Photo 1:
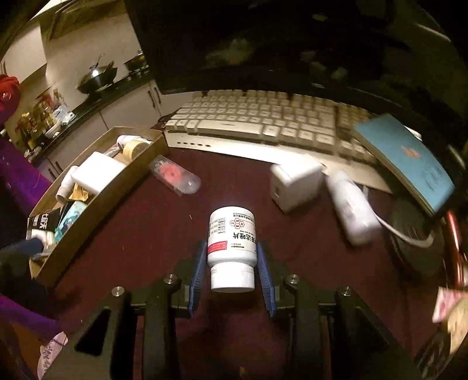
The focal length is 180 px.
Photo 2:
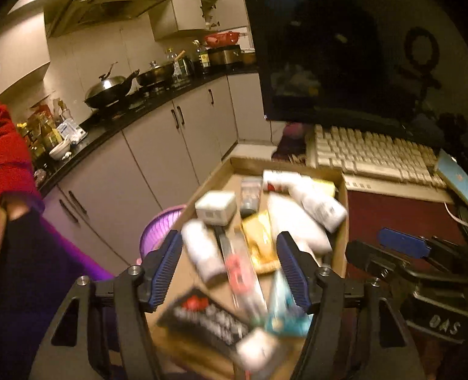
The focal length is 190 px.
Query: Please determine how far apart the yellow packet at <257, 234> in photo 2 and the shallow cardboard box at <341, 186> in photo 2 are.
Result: 15.9 centimeters
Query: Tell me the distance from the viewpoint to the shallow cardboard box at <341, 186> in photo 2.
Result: 25.7 centimeters
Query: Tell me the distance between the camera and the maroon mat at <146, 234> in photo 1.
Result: 18.2 centimeters
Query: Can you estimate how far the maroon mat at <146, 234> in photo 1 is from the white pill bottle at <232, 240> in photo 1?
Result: 12.0 centimeters
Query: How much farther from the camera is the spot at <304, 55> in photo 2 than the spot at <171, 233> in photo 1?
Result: 8.4 centimeters
